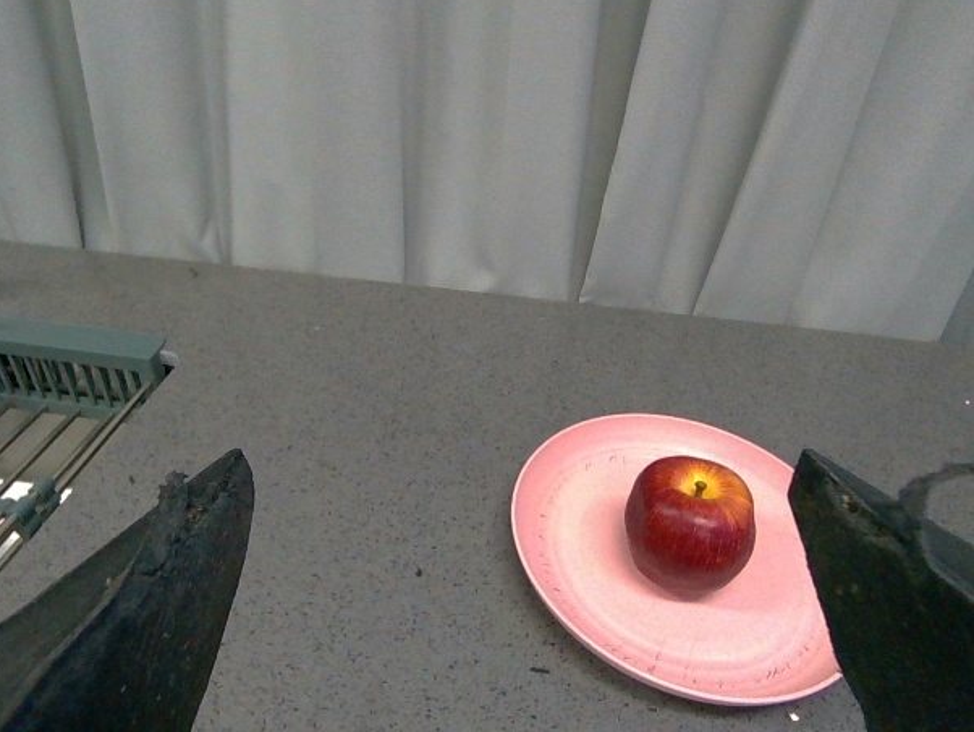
Input: right of the claw: the apple?
1: No
2: Yes
Output: 2: Yes
Input: Am I supposed to move up or down in my camera frame to point at the apple?
1: down
2: up
Output: 1: down
Input: left/right distance from the fingertips to the plate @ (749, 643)
1: left: 16.5 centimeters
2: right: 16.5 centimeters
Output: 2: right: 16.5 centimeters
Input: Vertically, in the tool's frame, how far is it from the tool tip's line to the plate?
1: up: 27.2 centimeters
2: down: 27.2 centimeters
Output: 2: down: 27.2 centimeters
